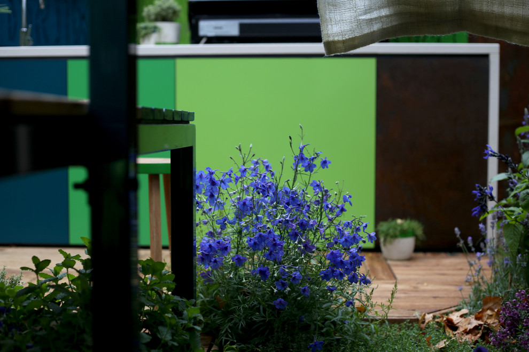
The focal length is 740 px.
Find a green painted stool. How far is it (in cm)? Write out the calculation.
Position in the image: (155, 200)
Edges: (155, 158), (160, 261)
Size in the image = sqrt((160 - 155)**2 + (261 - 158)**2) = 103 px
True size ~ 37.0 cm
Distance from the camera = focal length * true size / size in the image = 740 * 37.0 / 103 = 265.8 cm
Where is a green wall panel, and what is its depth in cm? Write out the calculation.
Position in the image: (281, 112)
Edges: (177, 85), (374, 137)
Size in the image = sqrt((374 - 177)**2 + (137 - 85)**2) = 204 px
True size ~ 97.7 cm
Distance from the camera = focal length * true size / size in the image = 740 * 97.7 / 204 = 354.4 cm
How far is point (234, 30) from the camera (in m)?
4.07
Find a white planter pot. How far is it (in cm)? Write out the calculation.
Position in the image: (398, 248)
Edges: (382, 252), (414, 245)
Size in the image = sqrt((414 - 382)**2 + (252 - 245)**2) = 33 px
True size ~ 15.3 cm
Distance from the camera = focal length * true size / size in the image = 740 * 15.3 / 33 = 343.1 cm
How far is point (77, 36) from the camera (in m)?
4.42
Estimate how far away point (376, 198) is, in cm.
356.6
